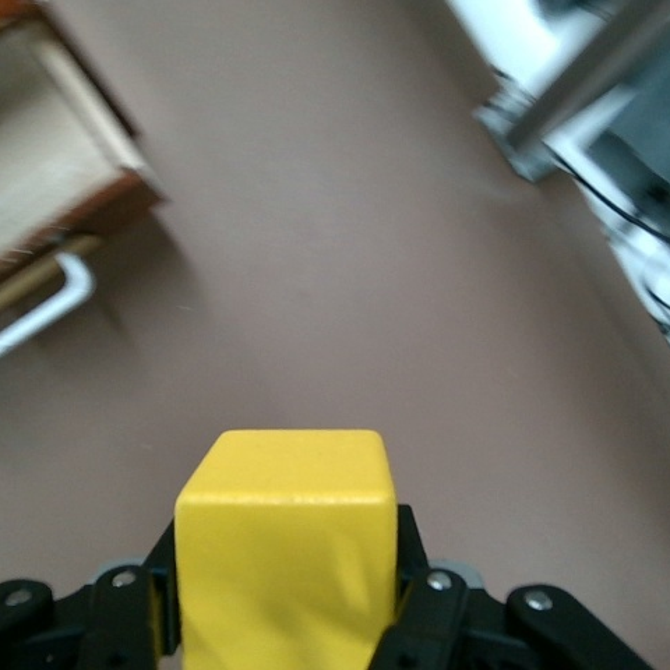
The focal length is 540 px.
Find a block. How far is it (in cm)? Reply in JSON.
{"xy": [286, 512], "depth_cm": 12.7}
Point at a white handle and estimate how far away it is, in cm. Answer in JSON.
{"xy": [76, 292], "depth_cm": 39.7}
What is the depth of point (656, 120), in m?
0.498
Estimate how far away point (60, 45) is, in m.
0.412
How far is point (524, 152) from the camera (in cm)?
54.7
